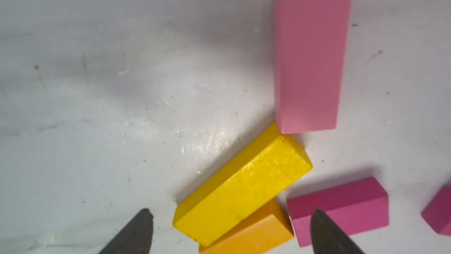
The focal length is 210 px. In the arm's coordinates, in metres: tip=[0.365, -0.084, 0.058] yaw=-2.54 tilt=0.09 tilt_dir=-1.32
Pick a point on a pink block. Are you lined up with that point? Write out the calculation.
Pink block: pixel (310, 17)
Spot straight below the gripper: (233, 180)
Gap right in the picture ~ 0.032 m
Gap up in the picture ~ 0.080 m
Picture right, in the arm's axes = (cos(yaw), sin(yaw)) = (cos(-2.54), sin(-2.54)) = (-0.824, -0.566)
Picture up, in the arm's axes = (-sin(yaw), cos(yaw)) = (0.566, -0.824)
Move = gap right * picture right + gap up * picture up = 0.032 * (-0.824, -0.566) + 0.080 * (0.566, -0.824) = (0.019, -0.084) m
Goal = tip + move = (0.365, -0.084) + (0.019, -0.084) = (0.384, -0.168) m
Length of the move = sqrt(0.019**2 + (-0.084)**2) = 0.086 m
Lined up (within 0.02 m)? 0.086 >= 0.02, so no
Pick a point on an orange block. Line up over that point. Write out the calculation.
Orange block: pixel (264, 230)
Spot straight below the gripper: (233, 180)
Gap right in the picture ~ 0.020 m
Gap up in the picture ~ -0.038 m
Picture right, in the arm's axes = (cos(yaw), sin(yaw)) = (cos(-2.54), sin(-2.54)) = (-0.824, -0.566)
Picture up, in the arm's axes = (-sin(yaw), cos(yaw)) = (0.566, -0.824)
Move = gap right * picture right + gap up * picture up = 0.020 * (-0.824, -0.566) + (-0.038) * (0.566, -0.824) = (-0.038, 0.020) m
Goal = tip + move = (0.365, -0.084) + (-0.038, 0.020) = (0.327, -0.064) m
Length of the move = sqrt((-0.038)**2 + 0.020**2) = 0.043 m
Lined up before moving (within 0.02 m)? 0.043 >= 0.02, so no
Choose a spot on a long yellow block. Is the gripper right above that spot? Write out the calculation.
Long yellow block: pixel (273, 161)
Spot straight below the gripper: (233, 180)
Gap right in the picture ~ 0.022 m
Gap up in the picture ~ 0.013 m
Picture right, in the arm's axes = (cos(yaw), sin(yaw)) = (cos(-2.54), sin(-2.54)) = (-0.824, -0.566)
Picture up, in the arm's axes = (-sin(yaw), cos(yaw)) = (0.566, -0.824)
Move = gap right * picture right + gap up * picture up = 0.022 * (-0.824, -0.566) + 0.013 * (0.566, -0.824) = (-0.011, -0.023) m
Goal = tip + move = (0.365, -0.084) + (-0.011, -0.023) = (0.354, -0.107) m
Length of the move = sqrt((-0.011)**2 + (-0.023)**2) = 0.025 m
Lined up (within 0.02 m)? 0.025 >= 0.02, so no
